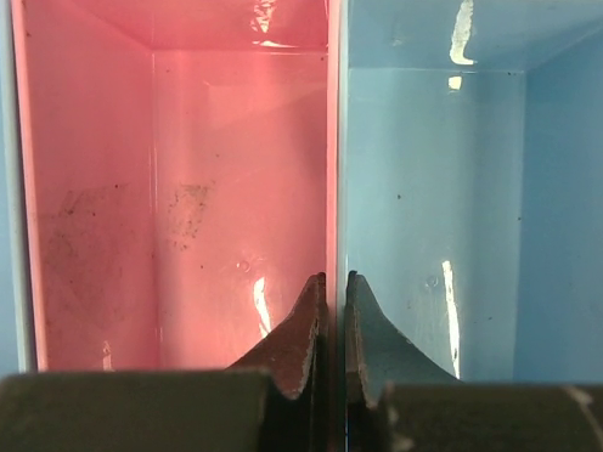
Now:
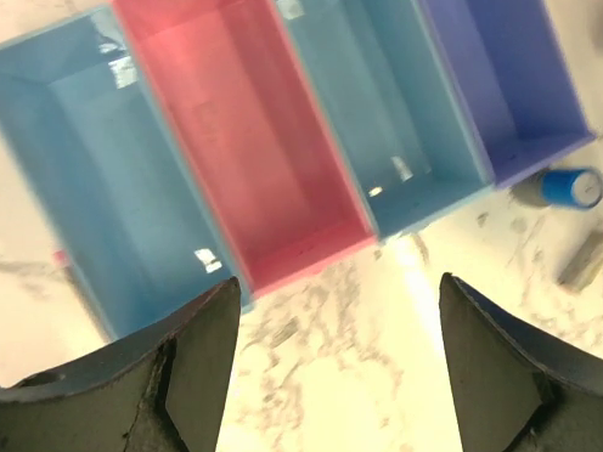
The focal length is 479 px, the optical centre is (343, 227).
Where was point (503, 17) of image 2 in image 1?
out of view
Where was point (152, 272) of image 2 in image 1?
out of view
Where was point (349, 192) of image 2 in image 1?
out of view
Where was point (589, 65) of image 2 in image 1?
out of view
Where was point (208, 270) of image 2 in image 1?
out of view
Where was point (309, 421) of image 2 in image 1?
out of view
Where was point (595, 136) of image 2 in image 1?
out of view
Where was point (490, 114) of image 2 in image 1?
out of view
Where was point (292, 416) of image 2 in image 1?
out of view
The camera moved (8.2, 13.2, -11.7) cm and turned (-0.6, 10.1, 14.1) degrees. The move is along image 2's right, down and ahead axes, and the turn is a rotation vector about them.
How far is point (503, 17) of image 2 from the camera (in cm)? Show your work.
Same point in image 1: out of view, so can't triangulate
Depth by eye ≈ 30.9 cm
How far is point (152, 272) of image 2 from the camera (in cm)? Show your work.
Same point in image 1: out of view, so can't triangulate
Depth by eye ≈ 31.0 cm
